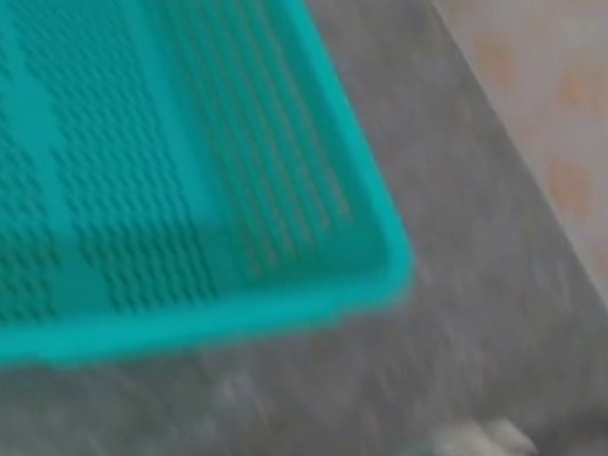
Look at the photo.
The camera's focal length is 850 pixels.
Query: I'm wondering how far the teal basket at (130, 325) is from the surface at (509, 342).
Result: My estimate is 36 centimeters.
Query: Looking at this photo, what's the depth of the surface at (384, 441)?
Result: The depth is 50 centimeters.
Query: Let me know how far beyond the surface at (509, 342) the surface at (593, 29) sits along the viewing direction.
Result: The surface at (593, 29) is 16 centimeters farther back.
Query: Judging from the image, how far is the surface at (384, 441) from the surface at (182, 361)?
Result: Best guess: 13 centimeters.
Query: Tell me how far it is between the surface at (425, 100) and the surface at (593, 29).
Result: About 18 centimeters.
